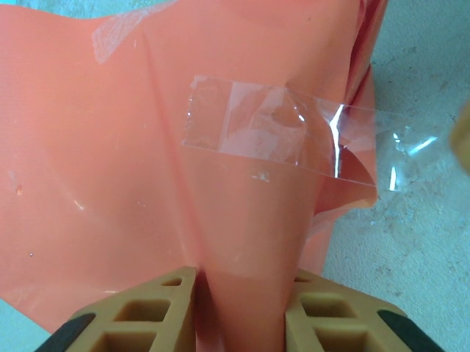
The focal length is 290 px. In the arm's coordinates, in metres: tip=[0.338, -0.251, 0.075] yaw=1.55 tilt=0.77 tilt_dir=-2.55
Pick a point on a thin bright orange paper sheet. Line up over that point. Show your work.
Thin bright orange paper sheet: pixel (110, 205)
Where the gripper would land: (238, 282)
Offset right in the image: about -0.056 m
Offset up in the image: about 0.026 m
Image right, in the arm's axes = (cos(yaw), sin(yaw)) = (cos(1.55), sin(1.55)) = (0.021, 1.000)
Image up, in the arm's axes = (-sin(yaw), cos(yaw)) = (-1.000, 0.021)
Move = offset right * image right + offset up * image up = -0.056 * (0.021, 1.000) + 0.026 * (-1.000, 0.021) = (-0.027, -0.055) m
New position = tip + move = (0.338, -0.251) + (-0.027, -0.055) = (0.311, -0.306) m
Length of the move = sqrt((-0.027)^2 + (-0.055)^2) = 0.061 m
Lined up before moving (within 0.02 m)? 0.061 >= 0.02, so no
